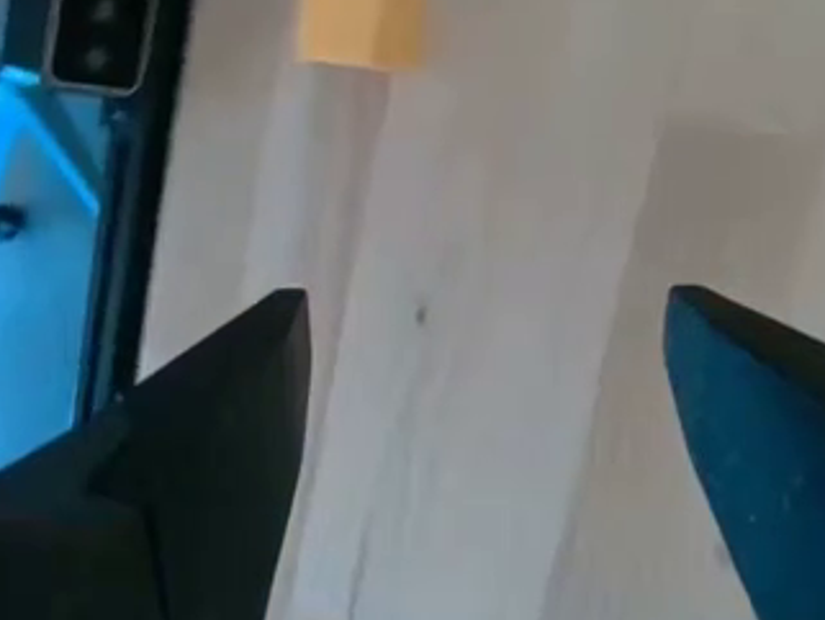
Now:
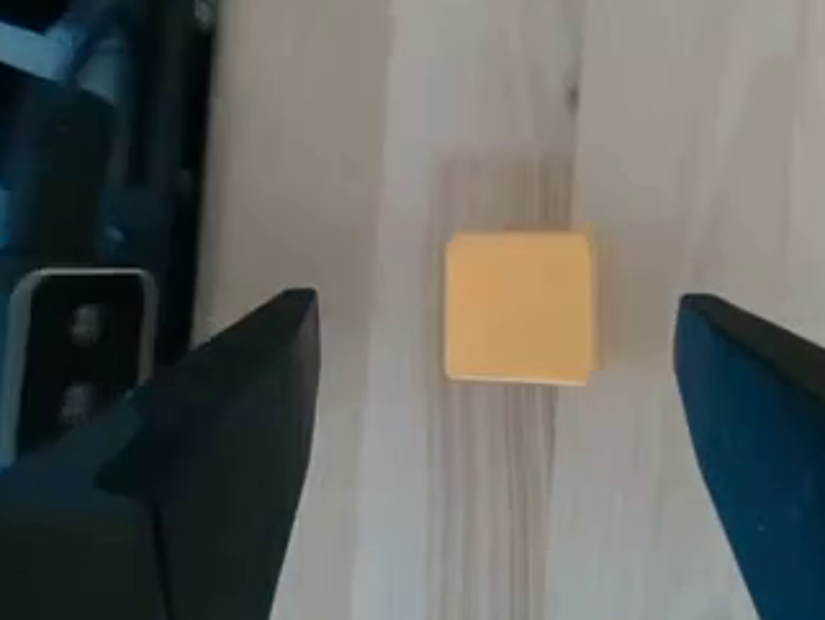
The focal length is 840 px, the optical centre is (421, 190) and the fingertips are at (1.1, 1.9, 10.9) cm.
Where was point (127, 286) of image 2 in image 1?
out of view
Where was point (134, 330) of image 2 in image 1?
[139, 23]
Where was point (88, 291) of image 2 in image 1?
out of view
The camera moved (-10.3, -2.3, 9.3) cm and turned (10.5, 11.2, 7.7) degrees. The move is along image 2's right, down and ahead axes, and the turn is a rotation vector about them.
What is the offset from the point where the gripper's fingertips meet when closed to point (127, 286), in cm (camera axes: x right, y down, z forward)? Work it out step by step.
Same point in image 1: out of view, so can't triangulate
Estimated depth ≈ 20.3 cm
Right of the camera = (x - centre x) * depth / focal length = (127 - 421) * 20.3 / 840 = -7.1 cm
Down from the camera = (y - centre y) * depth / focal length = (286 - 190) * 20.3 / 840 = 2.3 cm
From the fingertips = (right, down, depth) - fingertips = (-7.1, 2.3, 20.3) - (1.1, 1.9, 10.9) = (-8.2, 0.4, 9.4) cm
Between the fingers? no
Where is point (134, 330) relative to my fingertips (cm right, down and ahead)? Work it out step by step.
Same point in image 1: (139, 23)
Lens distortion: small
Corrected for the turn = (139, 23) rotated by (-10.5, -11.2, -7.7) degrees = (-64, 225)
Disparity in x = -64 - 134 = -198 px
Pixels from centre = -64 - 421 = -485 px
Depth = (focal length * move right - pixels from centre * move ahead) / disparity = (840 * (-10.3) - (-485) * 9.3) / (-198) = (-8652 - (-4510.5)) / (-198) = -4141.5 / (-198) = 20.9 cm
Right of the camera = (x - centre x) * depth / focal length = (134 - 421) * 20.9 / 840 = -7.1 cm
Down from the camera = (y - centre y) * depth / focal length = (330 - 190) * 20.9 / 840 = 3.5 cm
From the fingertips = (right, down, depth) - fingertips = (-7.1, 3.5, 20.9) - (1.1, 1.9, 10.9) = (-8.2, 1.6, 10.0) cm
Between the fingers? no
